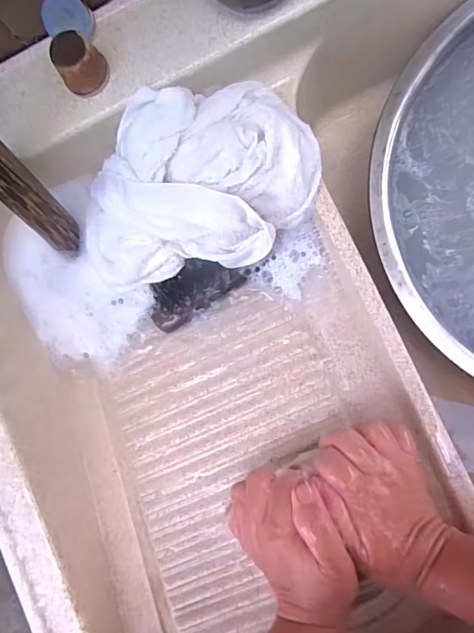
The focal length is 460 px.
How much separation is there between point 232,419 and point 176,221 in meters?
0.19

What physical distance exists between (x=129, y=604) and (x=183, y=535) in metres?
0.08

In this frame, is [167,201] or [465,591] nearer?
[465,591]

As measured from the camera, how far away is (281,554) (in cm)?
33.1

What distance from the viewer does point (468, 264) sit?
1.446 ft

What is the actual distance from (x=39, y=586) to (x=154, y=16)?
0.47 metres

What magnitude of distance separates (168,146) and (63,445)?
0.962 feet

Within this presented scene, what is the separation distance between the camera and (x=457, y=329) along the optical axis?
442 millimetres

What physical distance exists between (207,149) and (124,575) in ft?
1.27

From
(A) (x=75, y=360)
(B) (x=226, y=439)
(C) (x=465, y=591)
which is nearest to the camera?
(C) (x=465, y=591)

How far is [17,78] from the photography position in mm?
391

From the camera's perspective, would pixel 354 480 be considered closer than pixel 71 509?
Yes

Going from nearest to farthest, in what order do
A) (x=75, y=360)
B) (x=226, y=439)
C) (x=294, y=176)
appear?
1. (x=294, y=176)
2. (x=226, y=439)
3. (x=75, y=360)

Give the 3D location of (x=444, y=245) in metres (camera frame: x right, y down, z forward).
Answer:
(0.198, -0.068, 0.442)

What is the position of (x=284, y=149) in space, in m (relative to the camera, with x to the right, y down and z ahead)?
(0.038, -0.134, 0.371)

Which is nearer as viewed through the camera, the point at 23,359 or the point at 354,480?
the point at 354,480

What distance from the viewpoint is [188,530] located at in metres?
0.42

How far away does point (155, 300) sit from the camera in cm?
45.9

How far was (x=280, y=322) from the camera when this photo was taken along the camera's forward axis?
452 mm

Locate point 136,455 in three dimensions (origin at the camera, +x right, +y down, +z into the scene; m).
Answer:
(-0.099, 0.137, 0.453)

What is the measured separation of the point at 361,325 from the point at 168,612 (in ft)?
1.02

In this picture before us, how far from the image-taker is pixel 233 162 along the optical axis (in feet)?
1.23

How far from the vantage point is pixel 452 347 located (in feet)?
1.36
